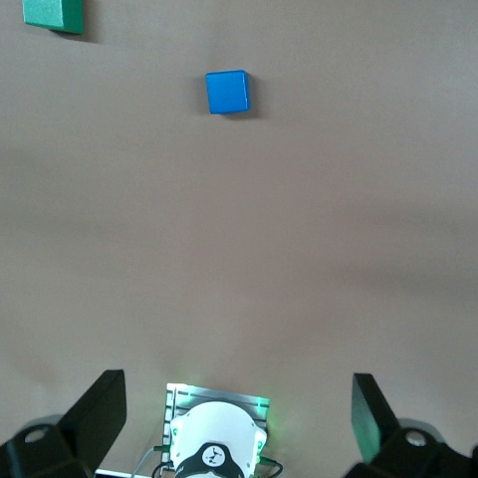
I'm wondering whether the blue block at (229, 95) is less wide than 13 cm.
Yes.
